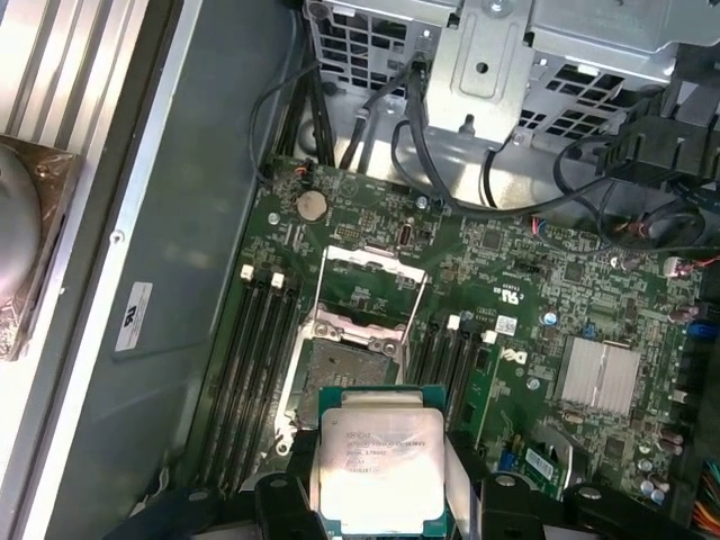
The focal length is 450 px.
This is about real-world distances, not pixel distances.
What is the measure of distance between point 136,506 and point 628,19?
1.221 feet

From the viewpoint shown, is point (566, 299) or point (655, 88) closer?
point (655, 88)

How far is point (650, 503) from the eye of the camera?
0.286 meters

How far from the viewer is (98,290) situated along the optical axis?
0.499ft

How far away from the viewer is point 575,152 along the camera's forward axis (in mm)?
319

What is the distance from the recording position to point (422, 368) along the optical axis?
29.2 cm

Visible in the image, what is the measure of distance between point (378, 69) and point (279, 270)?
0.478 feet

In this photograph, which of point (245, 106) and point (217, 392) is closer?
point (245, 106)

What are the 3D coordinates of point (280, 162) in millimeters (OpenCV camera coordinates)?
(-53, -77, 306)

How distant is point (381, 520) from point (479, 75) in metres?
0.205

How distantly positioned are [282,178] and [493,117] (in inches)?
5.72

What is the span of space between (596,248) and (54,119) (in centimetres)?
40.7

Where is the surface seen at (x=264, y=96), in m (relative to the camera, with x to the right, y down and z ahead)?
(-0.056, -0.109, 0.270)

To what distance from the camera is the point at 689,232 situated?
11.58 inches

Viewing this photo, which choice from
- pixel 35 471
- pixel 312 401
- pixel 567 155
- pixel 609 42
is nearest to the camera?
pixel 35 471

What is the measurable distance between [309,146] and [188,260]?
137 millimetres

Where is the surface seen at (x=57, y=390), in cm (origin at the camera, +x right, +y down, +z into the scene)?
(-10.2, 3.9, 15.0)

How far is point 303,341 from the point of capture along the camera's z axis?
0.970ft

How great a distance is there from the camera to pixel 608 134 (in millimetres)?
287

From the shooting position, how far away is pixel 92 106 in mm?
337

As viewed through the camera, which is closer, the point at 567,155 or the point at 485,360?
the point at 485,360

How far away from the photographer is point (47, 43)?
343 mm

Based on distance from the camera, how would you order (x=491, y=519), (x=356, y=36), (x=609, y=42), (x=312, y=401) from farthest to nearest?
1. (x=312, y=401)
2. (x=356, y=36)
3. (x=609, y=42)
4. (x=491, y=519)
